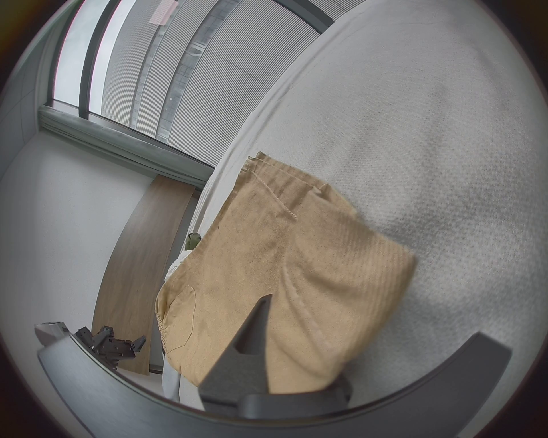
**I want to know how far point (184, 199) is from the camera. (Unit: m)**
Approximately 1.181 meters

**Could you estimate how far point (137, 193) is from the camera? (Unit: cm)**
Approximately 100.0 centimeters

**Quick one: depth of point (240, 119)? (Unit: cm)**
Approximately 96.4 centimeters

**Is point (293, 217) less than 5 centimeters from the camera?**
No

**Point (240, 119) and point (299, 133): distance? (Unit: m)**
Approximately 1.080 meters

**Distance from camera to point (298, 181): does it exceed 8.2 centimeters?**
Yes

